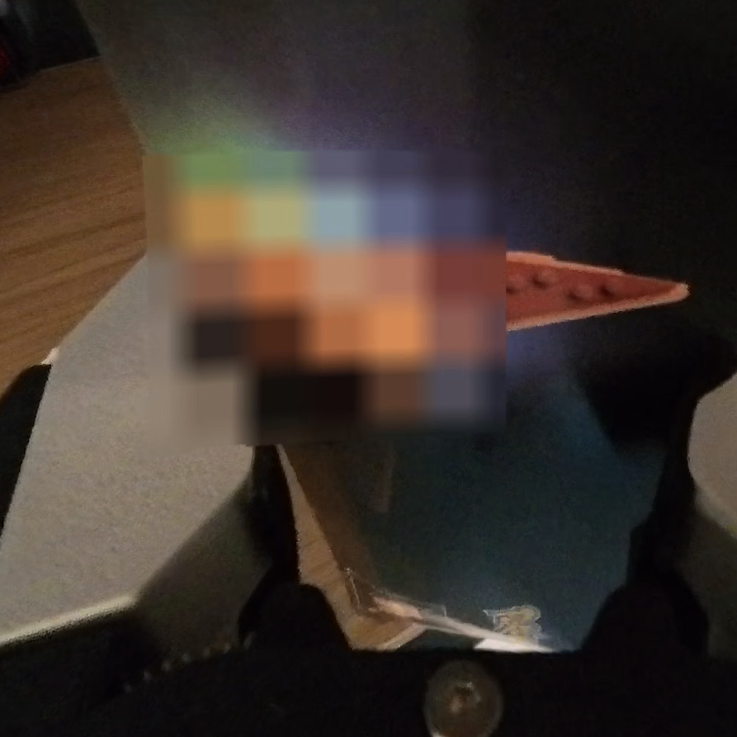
The estimated depth of the spot at pixel (44, 563) from the camera is 0.075 meters.
The spot at pixel (270, 482) sits 0.080 meters from the camera.
The spot at pixel (130, 630) appears at a camera distance of 0.071 meters.
Between the spot at pixel (71, 237) and the spot at pixel (285, 4), the object deeper in the scene is the spot at pixel (71, 237).
The spot at pixel (285, 4) and the spot at pixel (165, 482) sit about 0.052 meters from each other.
The 3D distance between the spot at pixel (704, 390) and the spot at pixel (44, 563) comes to 0.073 meters.
From the lens, the spot at pixel (165, 482) is about 0.080 meters away.
